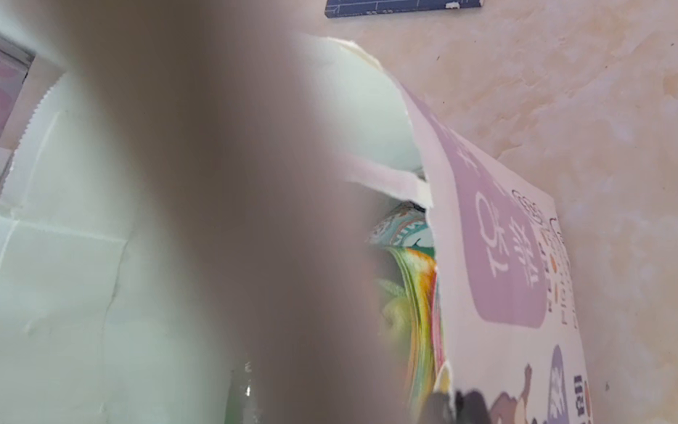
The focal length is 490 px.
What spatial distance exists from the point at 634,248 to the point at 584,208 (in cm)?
4.4

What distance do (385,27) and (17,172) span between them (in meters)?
0.358

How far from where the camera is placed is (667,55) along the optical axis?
33.4 cm

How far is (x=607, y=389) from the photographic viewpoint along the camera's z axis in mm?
303

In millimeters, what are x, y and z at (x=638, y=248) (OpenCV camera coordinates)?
(210, 26, 312)

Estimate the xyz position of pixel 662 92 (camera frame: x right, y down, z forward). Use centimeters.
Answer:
(25.1, -8.5, 32.9)

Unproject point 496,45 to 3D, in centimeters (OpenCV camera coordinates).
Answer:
(14.6, -14.4, 42.1)

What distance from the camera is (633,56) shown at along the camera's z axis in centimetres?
34.8

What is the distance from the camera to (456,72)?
43.5 centimetres

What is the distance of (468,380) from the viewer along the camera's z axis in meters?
0.098

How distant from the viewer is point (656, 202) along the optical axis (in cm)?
31.2

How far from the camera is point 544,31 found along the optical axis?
0.398 m

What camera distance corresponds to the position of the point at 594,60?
0.366 meters

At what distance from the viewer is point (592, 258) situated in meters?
0.327
